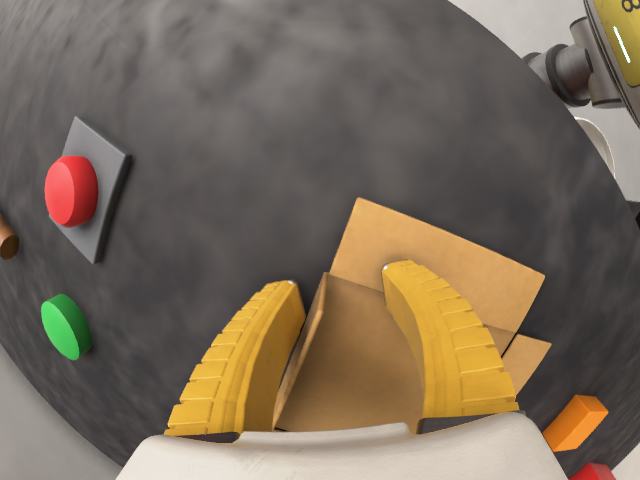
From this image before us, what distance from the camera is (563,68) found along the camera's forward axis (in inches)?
10.68

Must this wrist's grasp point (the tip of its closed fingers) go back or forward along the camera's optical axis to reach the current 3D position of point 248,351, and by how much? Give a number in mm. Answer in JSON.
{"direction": "back", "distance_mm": 67}

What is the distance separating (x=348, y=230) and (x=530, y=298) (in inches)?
5.78

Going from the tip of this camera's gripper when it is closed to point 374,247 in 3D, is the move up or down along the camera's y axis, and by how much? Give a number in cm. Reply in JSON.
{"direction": "up", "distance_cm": 2.9}

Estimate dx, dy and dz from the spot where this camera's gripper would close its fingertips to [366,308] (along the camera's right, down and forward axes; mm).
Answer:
(17, 11, 9)

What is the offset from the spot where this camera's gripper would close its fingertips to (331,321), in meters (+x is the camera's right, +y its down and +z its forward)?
(-0.006, 0.021, 0.013)

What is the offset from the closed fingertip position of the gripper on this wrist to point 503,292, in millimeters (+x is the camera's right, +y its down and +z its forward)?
(114, 3, -3)

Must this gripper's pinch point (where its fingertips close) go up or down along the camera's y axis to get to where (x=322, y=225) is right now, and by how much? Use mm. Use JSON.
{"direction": "up", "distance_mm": 42}

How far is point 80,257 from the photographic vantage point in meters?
0.19

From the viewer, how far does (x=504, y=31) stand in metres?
0.83

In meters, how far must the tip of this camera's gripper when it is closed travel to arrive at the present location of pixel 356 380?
0.08

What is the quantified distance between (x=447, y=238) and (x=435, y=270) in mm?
21

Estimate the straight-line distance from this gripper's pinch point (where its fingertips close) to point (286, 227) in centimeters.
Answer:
5.3

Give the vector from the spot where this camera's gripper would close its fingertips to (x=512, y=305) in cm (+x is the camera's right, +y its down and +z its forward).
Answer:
(12.5, 1.4, -0.1)

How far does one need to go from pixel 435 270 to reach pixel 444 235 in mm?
23

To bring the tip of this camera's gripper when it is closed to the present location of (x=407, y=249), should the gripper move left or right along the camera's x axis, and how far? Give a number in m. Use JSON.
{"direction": "right", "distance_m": 0.039}

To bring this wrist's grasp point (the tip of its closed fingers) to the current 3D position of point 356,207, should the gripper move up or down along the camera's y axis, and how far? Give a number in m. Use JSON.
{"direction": "up", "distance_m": 0.051}

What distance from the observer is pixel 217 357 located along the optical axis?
93 millimetres

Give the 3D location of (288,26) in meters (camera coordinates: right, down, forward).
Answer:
(-0.020, -0.133, 0.138)

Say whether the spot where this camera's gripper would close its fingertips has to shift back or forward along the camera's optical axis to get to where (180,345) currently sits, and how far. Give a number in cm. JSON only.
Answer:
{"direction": "forward", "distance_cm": 3.3}
